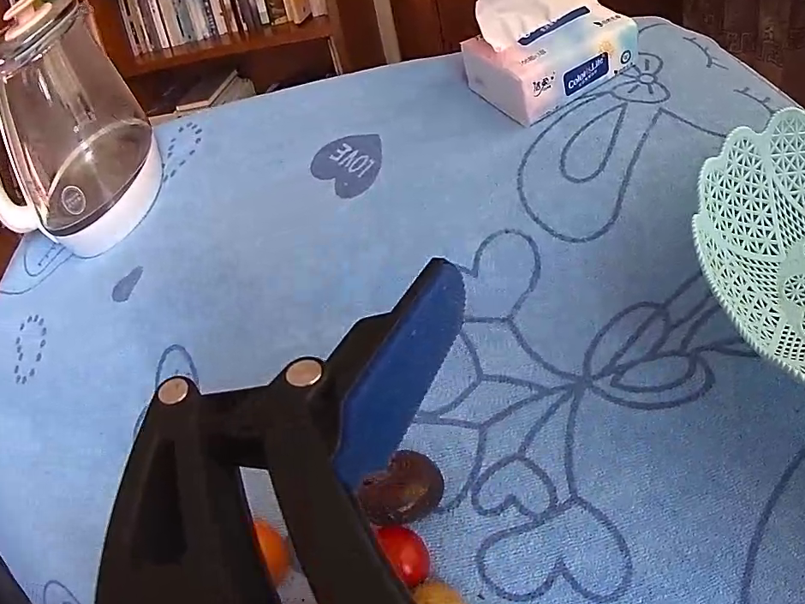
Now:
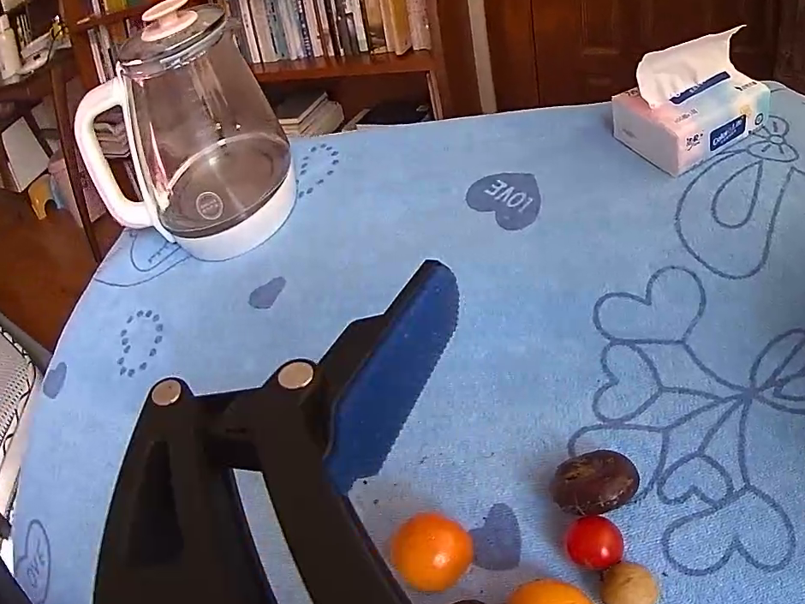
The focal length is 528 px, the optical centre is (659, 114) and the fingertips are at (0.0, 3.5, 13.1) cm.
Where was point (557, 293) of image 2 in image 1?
[382, 267]
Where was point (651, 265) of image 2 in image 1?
[483, 229]
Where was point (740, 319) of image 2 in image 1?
[579, 290]
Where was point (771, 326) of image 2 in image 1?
[616, 299]
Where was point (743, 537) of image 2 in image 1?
[569, 559]
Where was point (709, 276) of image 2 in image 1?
[547, 240]
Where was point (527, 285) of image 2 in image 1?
[354, 259]
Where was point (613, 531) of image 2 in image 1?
[418, 545]
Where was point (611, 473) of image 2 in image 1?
[404, 479]
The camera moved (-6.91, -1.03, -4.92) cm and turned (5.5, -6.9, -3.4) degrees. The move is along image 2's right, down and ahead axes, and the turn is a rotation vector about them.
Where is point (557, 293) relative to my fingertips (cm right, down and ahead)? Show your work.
Match in image 1: (382, 267)
Lens distortion: too large to triangulate
Depth by eye ≈ 33.1 cm
Right of the camera ≈ -6.8 cm
Down from the camera ≈ 11.9 cm
Offset = (right, down, depth) - fingertips = (-6.8, 11.9, 33.1) - (0.0, 3.5, 13.1) = (-6.8, 8.4, 20.0) cm
Is that point where the fingertips would close? no
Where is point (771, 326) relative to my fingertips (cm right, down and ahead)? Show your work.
Match in image 1: (616, 299)
Lens distortion: too large to triangulate
Depth by eye ≈ 31.0 cm
Right of the camera ≈ 7.1 cm
Down from the camera ≈ 13.4 cm
Offset = (right, down, depth) - fingertips = (7.1, 13.4, 31.0) - (0.0, 3.5, 13.1) = (7.1, 9.9, 17.9) cm
Is that point where the fingertips would close? no
